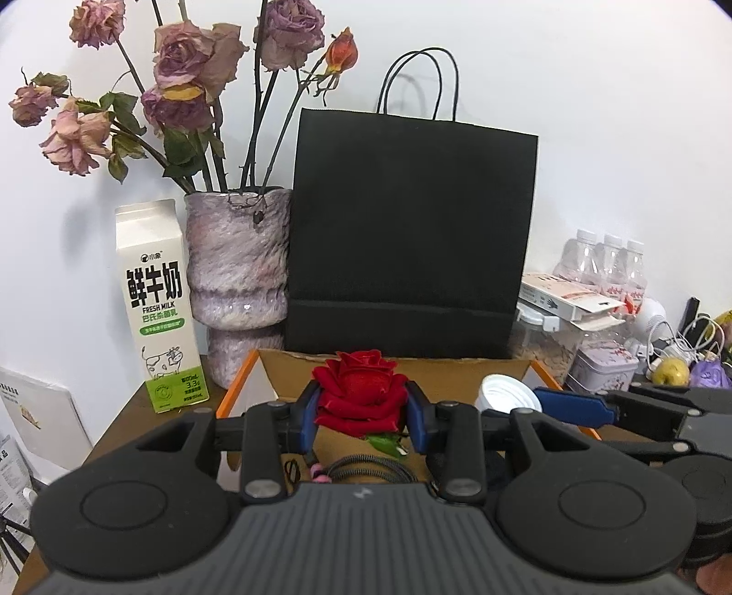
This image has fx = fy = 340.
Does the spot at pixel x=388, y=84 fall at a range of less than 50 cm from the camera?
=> yes
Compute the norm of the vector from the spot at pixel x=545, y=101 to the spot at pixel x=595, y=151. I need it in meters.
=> about 0.117 m
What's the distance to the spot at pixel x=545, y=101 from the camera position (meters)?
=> about 0.380 m
